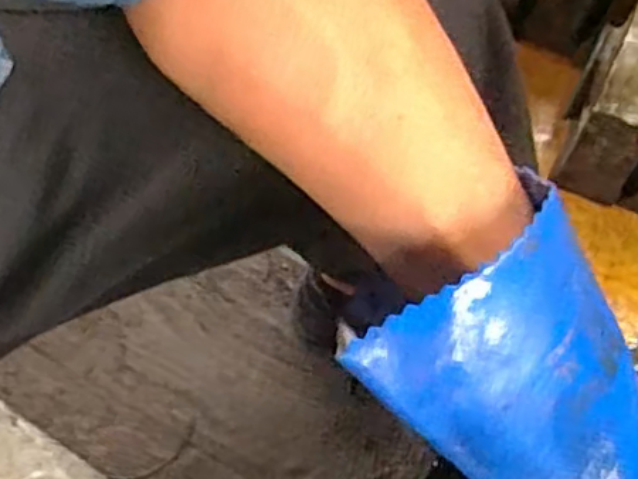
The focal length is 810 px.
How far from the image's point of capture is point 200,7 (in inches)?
11.04

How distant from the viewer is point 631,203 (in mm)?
900

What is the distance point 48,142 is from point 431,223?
0.20 meters

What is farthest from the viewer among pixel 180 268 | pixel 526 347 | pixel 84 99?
pixel 180 268

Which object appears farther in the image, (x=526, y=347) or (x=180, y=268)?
(x=180, y=268)

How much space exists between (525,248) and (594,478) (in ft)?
0.28

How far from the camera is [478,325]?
26.5 cm

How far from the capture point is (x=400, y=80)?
0.29m

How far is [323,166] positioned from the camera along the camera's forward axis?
0.29 metres

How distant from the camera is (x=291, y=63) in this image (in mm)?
278

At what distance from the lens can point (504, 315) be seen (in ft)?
0.87

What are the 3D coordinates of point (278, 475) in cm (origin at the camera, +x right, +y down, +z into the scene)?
(-4.0, 22.5, 77.8)

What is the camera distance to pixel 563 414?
0.910 feet

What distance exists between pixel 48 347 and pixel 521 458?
65.4cm

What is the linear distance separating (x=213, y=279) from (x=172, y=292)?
46 mm

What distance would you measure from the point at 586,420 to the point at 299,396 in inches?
22.05

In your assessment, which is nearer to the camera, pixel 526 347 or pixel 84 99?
pixel 526 347

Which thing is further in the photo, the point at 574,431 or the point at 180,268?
the point at 180,268

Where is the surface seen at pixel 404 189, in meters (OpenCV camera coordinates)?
(0.030, -0.018, 0.283)

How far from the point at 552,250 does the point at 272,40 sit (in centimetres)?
11.9

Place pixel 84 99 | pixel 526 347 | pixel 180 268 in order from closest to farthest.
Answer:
pixel 526 347, pixel 84 99, pixel 180 268

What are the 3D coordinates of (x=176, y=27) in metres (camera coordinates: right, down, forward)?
(-0.053, -0.078, 0.293)

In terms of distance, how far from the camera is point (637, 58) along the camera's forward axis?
2.529 feet
